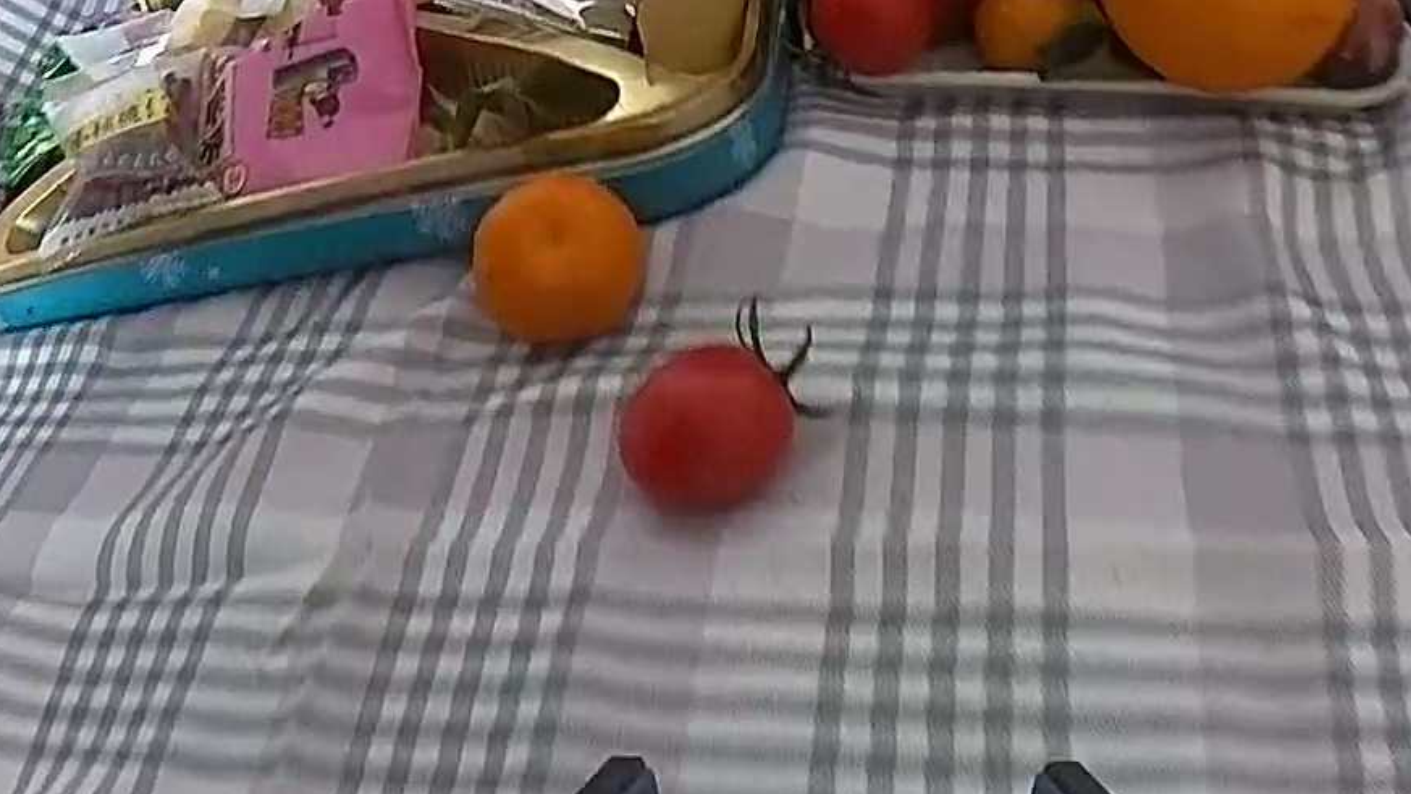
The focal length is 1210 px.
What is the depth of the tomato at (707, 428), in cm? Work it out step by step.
Physical size ≈ 3.9 cm
Edges: (643, 493), (773, 363)
Size in the image = √((773 - 643)² + (493 - 363)²) = 184 px
Distance from the camera = focal length · physical size / size in the image = 1210 · 3.9 / 184 = 25.6 cm
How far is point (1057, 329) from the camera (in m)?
0.28
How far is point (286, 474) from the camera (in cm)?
28.0
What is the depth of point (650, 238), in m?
0.32
